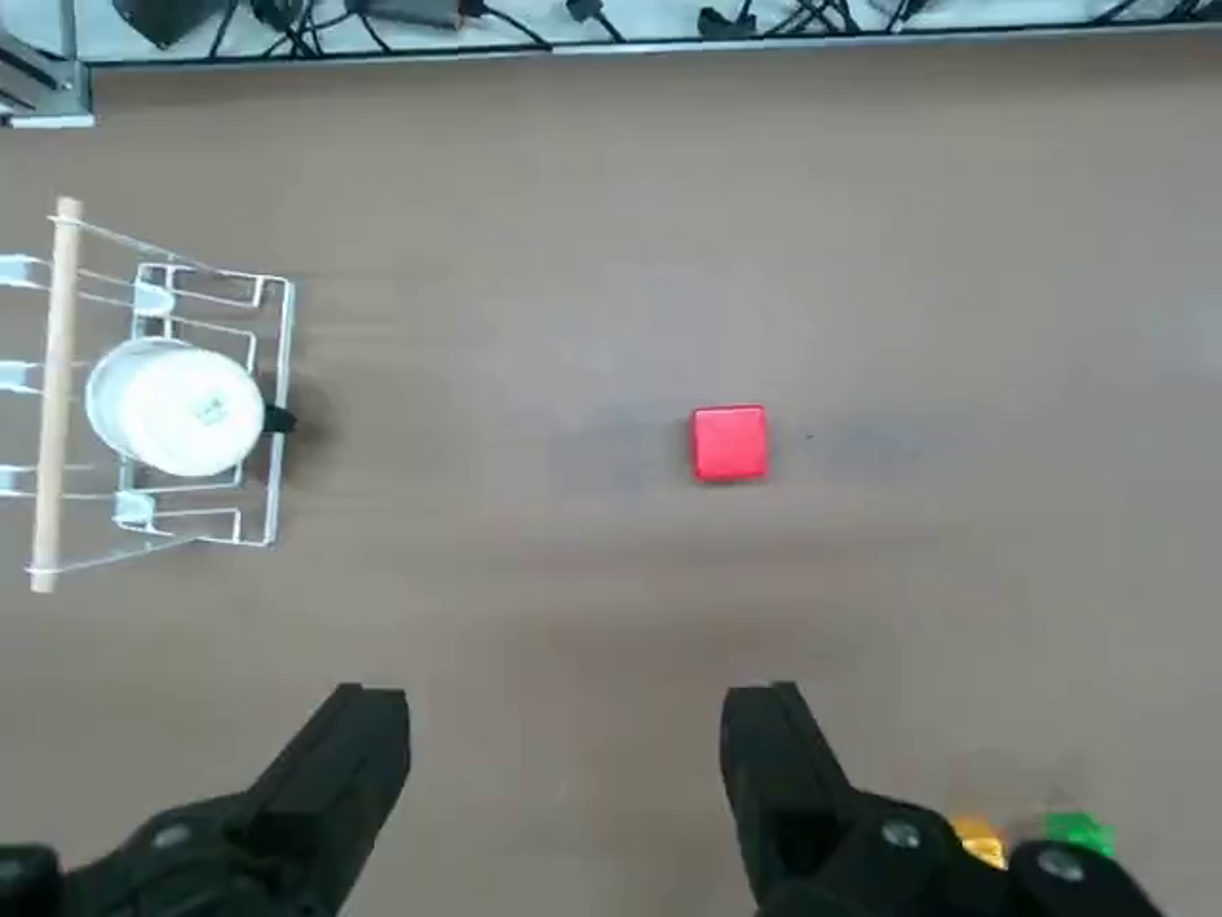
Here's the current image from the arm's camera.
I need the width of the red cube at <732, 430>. 5 centimeters
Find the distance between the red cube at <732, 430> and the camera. 51 centimeters
